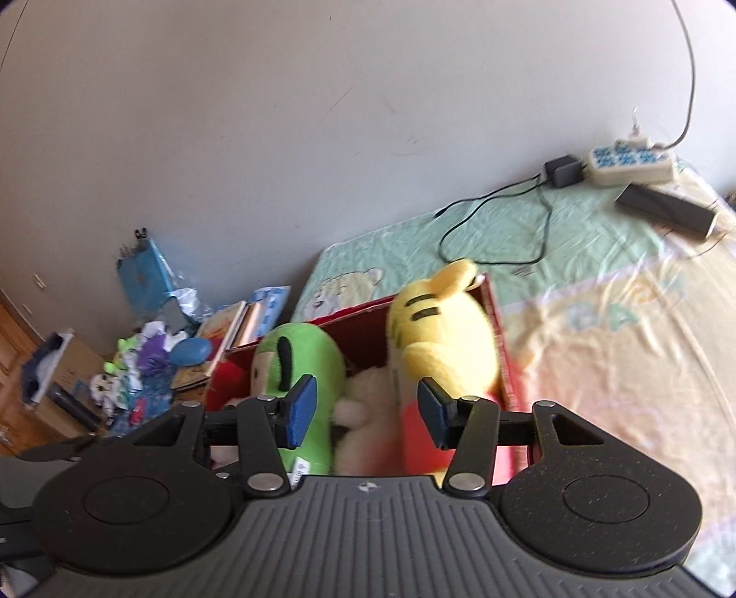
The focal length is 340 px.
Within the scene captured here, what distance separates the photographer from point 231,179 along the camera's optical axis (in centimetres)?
66.4

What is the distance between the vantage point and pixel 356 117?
552 mm

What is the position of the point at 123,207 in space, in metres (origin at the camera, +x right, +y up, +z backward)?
(-0.676, 0.250, -0.742)

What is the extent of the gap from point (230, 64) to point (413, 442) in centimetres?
66.7

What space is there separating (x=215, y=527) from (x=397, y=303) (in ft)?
0.604

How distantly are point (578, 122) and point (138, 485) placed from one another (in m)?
0.695

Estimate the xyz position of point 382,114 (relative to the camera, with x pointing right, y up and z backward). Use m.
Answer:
(0.023, 0.323, -0.541)

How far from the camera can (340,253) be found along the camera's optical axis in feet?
2.302

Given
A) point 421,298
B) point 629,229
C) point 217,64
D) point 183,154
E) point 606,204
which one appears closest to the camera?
point 421,298

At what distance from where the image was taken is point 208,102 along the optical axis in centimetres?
54.7

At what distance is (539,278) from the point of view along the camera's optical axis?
400mm

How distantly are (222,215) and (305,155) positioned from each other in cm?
25.9

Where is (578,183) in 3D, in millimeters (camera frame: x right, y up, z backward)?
(363, 200, -492)

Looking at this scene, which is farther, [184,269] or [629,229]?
[184,269]

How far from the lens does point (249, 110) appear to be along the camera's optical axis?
0.556 metres

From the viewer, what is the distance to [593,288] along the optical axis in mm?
343

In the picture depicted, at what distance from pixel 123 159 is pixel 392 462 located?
89.3 cm

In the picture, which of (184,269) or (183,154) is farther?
(184,269)

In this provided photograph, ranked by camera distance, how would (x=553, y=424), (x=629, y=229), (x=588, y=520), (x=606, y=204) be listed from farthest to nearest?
(x=606, y=204)
(x=629, y=229)
(x=553, y=424)
(x=588, y=520)

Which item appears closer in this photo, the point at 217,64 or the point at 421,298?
the point at 421,298

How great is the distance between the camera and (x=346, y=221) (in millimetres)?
701

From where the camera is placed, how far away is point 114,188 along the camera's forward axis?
704 millimetres

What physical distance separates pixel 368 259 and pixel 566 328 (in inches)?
15.01
